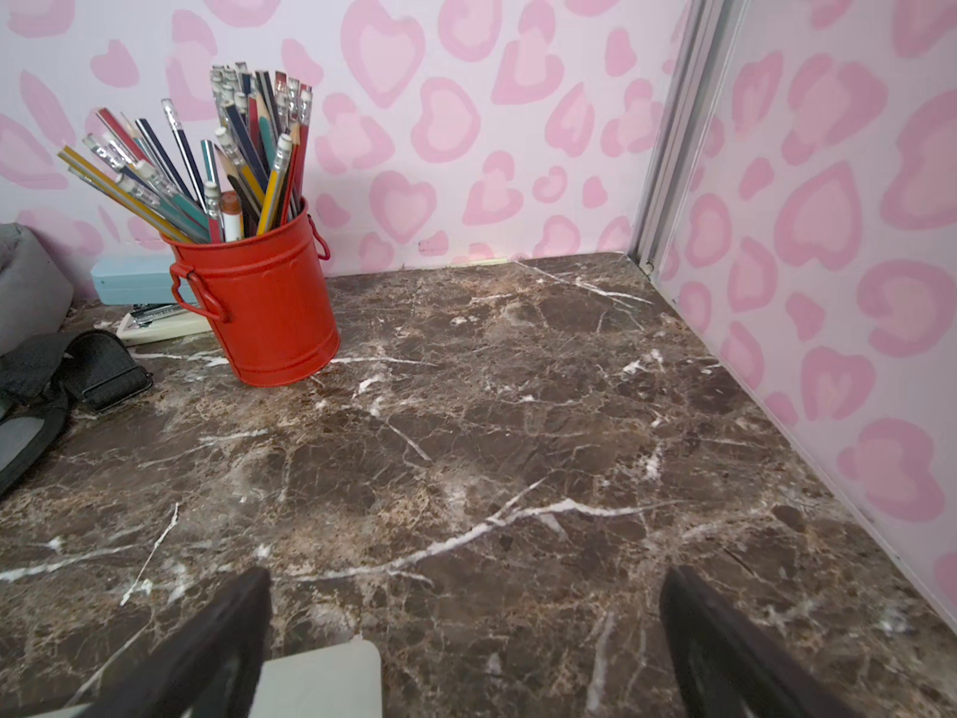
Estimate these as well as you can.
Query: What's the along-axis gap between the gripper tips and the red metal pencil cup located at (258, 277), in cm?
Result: Around 20.4 cm to go.
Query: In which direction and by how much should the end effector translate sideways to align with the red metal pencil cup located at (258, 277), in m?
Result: About 0.142 m left.
